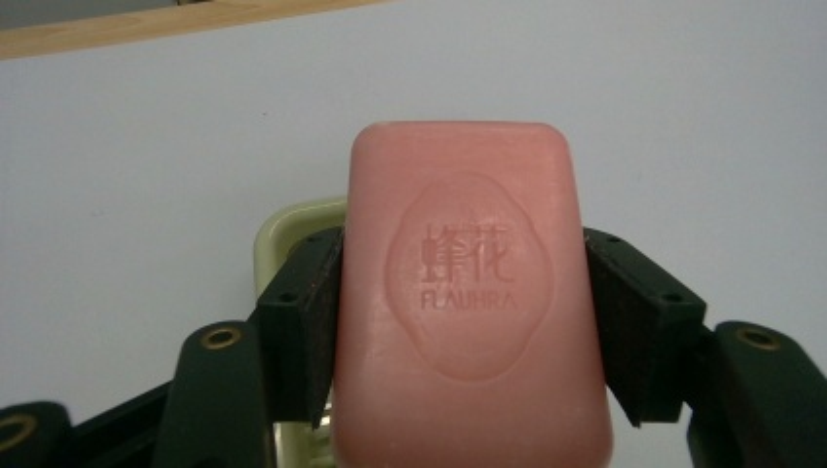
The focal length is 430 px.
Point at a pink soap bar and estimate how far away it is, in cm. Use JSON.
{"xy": [469, 389], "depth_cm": 6.7}
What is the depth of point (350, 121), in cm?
24.2
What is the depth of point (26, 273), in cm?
18.7
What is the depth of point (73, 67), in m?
0.25
